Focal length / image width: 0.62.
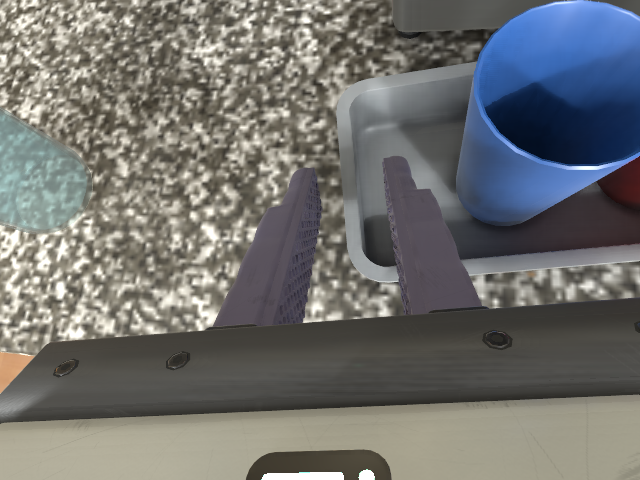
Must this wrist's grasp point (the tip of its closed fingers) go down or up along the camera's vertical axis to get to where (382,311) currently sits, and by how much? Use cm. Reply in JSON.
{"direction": "down", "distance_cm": 7.2}

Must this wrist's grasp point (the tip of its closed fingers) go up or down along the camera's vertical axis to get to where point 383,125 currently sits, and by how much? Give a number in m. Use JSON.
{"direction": "up", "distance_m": 0.049}

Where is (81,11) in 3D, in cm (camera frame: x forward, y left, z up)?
(35.2, 20.7, 19.8)

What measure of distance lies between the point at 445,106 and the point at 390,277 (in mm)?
123

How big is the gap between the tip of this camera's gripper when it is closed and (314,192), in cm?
2.5

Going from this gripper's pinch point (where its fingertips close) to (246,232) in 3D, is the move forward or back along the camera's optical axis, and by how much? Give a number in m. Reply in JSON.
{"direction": "forward", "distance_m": 0.071}

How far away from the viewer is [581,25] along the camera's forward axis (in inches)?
6.53

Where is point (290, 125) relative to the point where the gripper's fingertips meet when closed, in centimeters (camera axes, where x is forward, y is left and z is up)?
(8.5, 3.7, 5.4)

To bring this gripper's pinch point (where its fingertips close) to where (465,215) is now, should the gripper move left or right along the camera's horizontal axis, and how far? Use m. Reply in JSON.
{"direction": "right", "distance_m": 0.074}

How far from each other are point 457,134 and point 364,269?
0.12 m

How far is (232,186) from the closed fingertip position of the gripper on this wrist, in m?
0.11

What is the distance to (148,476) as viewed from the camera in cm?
5.7

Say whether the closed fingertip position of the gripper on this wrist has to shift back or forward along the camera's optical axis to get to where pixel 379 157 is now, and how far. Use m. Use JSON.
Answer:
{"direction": "forward", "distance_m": 0.063}

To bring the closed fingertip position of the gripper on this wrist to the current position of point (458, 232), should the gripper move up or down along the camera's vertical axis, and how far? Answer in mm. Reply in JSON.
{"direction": "down", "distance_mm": 23}

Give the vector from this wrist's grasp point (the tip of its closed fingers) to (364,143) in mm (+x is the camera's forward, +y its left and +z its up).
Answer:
(67, -14, 37)

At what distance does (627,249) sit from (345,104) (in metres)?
0.16

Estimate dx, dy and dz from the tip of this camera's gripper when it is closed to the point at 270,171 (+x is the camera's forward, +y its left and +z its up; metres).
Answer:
(0.079, 0.051, 0.020)

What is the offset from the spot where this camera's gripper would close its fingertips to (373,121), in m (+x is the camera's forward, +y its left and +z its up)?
(0.064, -0.020, 0.051)

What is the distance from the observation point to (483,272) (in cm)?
20.2

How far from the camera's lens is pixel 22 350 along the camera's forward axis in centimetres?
28.4
